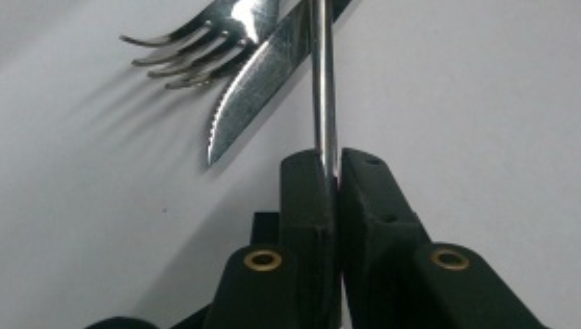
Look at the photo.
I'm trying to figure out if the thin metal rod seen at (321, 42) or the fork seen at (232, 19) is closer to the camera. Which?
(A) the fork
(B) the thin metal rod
(B) the thin metal rod
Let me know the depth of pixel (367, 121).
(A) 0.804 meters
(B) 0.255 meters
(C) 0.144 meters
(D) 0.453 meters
(C) 0.144 meters
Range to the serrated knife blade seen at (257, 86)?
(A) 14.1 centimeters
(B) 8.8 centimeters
(A) 14.1 centimeters
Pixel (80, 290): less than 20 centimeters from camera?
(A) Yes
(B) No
(A) Yes
